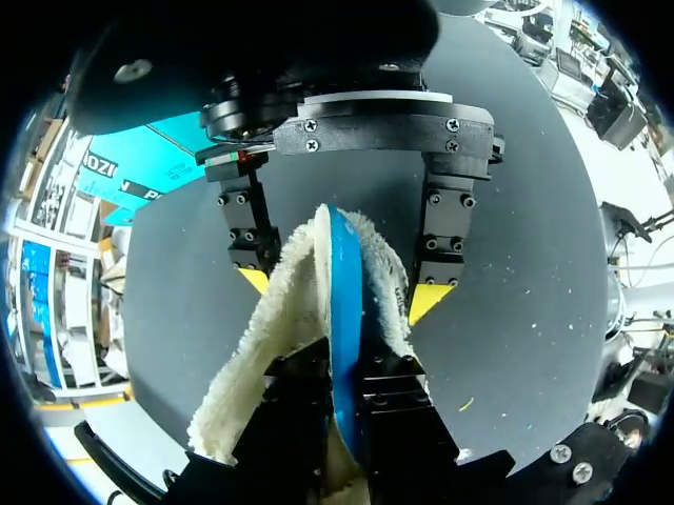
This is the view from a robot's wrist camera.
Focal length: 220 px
Guess how far point <339, 288> is from the lens.
0.071 m.
Estimate, in the real 3D scene, the distance from point <484, 304> to point <219, 236>.
0.225 m.
Judging from the image, how far is point <324, 130> from point <215, 367>?
0.209 m.
Point <324, 130> is less than 0.12 m from camera, true?
Yes.
